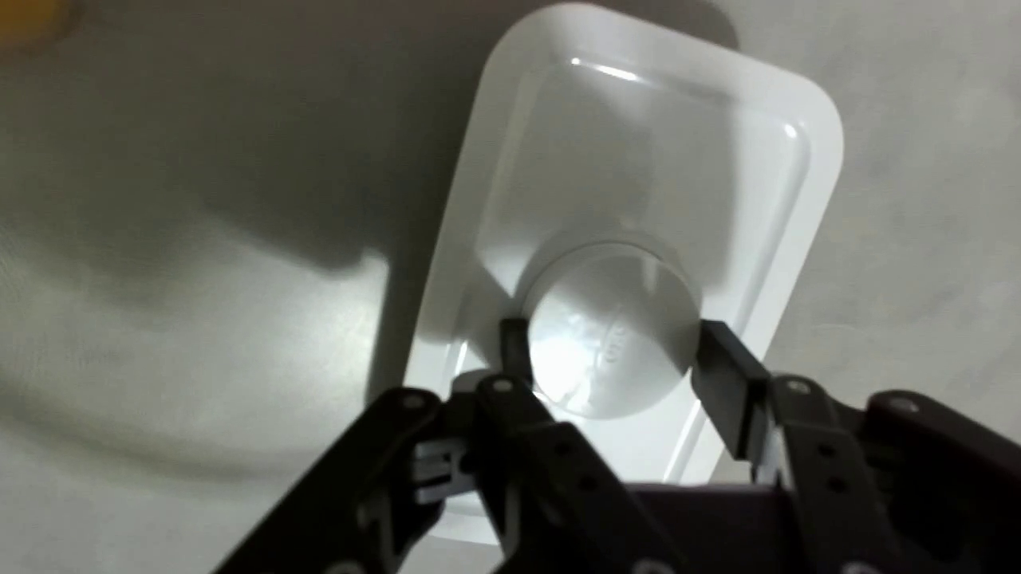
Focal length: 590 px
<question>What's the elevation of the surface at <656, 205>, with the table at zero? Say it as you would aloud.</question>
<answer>Two inches.</answer>
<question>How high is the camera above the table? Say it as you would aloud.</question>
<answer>Seven inches.</answer>
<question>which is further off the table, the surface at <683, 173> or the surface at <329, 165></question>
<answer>The surface at <683, 173>.</answer>
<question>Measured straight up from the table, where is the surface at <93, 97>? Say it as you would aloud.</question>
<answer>Zero inches.</answer>
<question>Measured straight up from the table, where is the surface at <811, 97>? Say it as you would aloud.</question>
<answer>Two inches.</answer>
